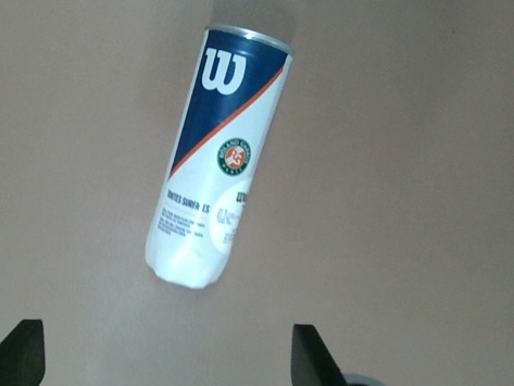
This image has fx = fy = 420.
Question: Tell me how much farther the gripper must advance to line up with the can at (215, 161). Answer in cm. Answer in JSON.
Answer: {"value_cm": 17.2}

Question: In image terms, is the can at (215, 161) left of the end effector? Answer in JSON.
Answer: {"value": false}

